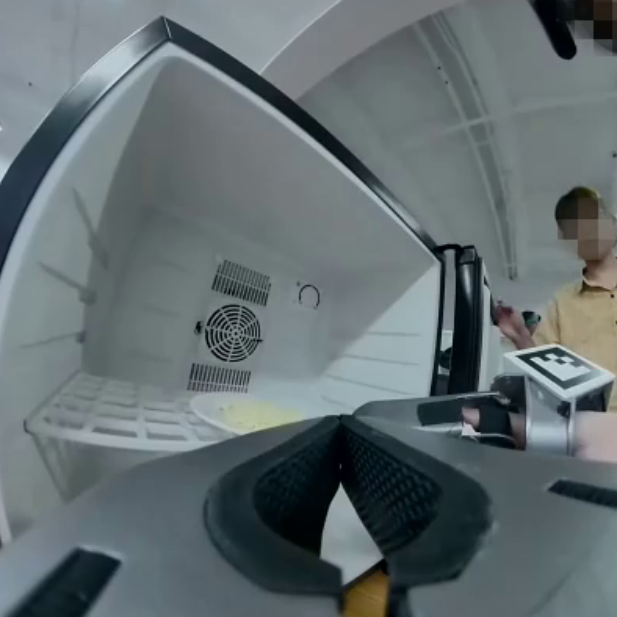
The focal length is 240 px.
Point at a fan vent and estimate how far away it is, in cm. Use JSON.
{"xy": [232, 329], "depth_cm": 30.9}
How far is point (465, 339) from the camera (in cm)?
27.8
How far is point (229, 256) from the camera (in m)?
0.310
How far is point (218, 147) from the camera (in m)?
0.159
